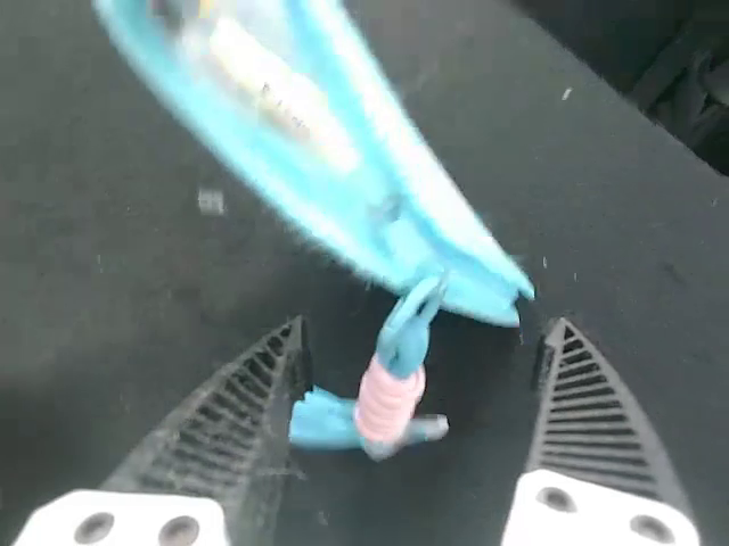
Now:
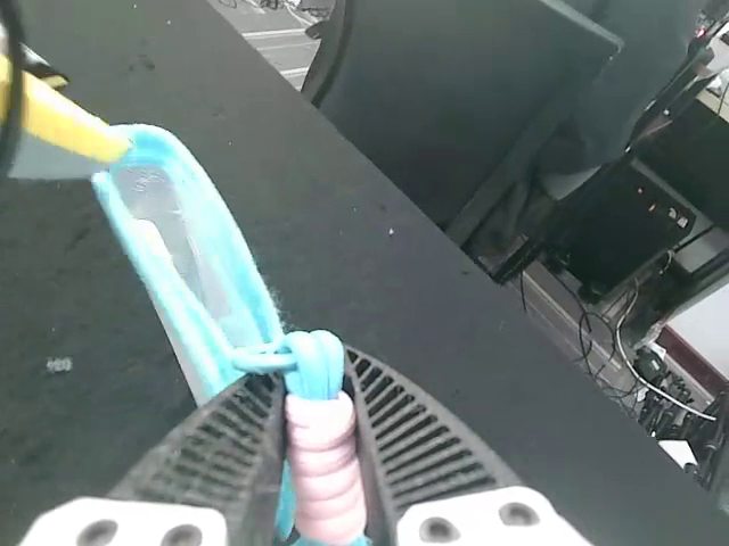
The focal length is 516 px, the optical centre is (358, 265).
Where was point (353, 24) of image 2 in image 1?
out of view
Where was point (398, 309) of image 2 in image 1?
[600, 209]
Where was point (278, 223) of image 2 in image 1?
[445, 108]
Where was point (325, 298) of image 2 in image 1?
[507, 190]
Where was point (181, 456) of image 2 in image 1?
on the gripper
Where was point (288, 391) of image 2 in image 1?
moved
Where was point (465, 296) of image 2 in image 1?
[685, 201]
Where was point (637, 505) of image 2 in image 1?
out of view
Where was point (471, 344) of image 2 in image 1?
[700, 256]
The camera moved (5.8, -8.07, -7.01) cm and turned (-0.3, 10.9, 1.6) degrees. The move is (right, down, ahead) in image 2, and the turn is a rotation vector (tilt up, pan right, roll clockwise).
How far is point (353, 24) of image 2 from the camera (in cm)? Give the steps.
In image 1: out of view, so can't triangulate
Estimated depth ~ 75.7 cm
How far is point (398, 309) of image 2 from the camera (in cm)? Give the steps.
In image 1: (600, 209)
Lens distortion: small
Corrected for the turn = (600, 209) rotated by (0.3, -10.9, -1.6) degrees = (487, 205)
Shift in y = 205 - 309 = -104 px
Pixels from centre = 205 - 265 = -60 px
Depth = (focal length * move down - pixels from centre * move ahead) / shift = (516 * (-8.07) - (-60) * (-7.01)) / (-104) = (-4164.12 - 420.6) / (-104) = -4584.72 / (-104) = 44.1 cm
